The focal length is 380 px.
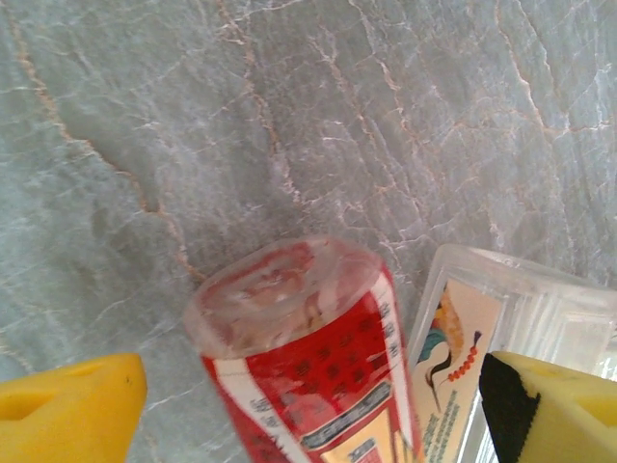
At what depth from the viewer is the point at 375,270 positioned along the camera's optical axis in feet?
0.329

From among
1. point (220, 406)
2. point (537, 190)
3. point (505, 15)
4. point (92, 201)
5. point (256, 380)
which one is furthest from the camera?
point (537, 190)

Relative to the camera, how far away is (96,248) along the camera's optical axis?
0.385 feet

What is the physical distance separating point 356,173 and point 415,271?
0.058m

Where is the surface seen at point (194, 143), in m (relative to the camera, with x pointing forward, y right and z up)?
(0.126, -0.037, 0.030)

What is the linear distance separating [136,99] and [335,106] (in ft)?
0.236

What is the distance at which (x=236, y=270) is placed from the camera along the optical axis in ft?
0.441

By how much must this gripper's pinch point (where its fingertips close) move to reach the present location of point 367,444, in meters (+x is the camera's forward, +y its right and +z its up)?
(0.006, 0.016, -0.021)

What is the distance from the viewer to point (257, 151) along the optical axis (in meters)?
0.137

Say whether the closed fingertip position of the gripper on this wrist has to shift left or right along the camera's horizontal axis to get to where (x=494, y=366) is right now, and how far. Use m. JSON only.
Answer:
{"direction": "right", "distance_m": 0.042}

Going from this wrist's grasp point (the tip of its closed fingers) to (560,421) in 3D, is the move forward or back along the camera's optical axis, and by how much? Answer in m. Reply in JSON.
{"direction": "back", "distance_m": 0.029}

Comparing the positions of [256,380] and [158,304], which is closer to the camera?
[256,380]

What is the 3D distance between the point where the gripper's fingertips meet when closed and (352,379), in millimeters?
11

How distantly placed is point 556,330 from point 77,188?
0.162m

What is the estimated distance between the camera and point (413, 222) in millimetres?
174

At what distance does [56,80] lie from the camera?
107 millimetres

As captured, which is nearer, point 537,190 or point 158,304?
point 158,304

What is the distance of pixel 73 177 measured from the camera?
0.112 meters

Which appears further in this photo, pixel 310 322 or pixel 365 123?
pixel 365 123

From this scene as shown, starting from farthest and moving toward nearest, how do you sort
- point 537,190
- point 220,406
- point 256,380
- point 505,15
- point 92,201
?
point 537,190 → point 505,15 → point 220,406 → point 92,201 → point 256,380

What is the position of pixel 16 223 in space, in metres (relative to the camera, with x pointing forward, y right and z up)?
(0.107, -0.082, 0.003)

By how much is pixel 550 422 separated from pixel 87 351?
0.125 metres

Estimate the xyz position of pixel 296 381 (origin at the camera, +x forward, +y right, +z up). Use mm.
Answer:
(88, -2, -35)

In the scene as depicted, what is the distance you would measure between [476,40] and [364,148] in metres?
0.082

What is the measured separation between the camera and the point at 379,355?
0.319 ft

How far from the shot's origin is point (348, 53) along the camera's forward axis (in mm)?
148

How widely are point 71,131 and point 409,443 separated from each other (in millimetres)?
133
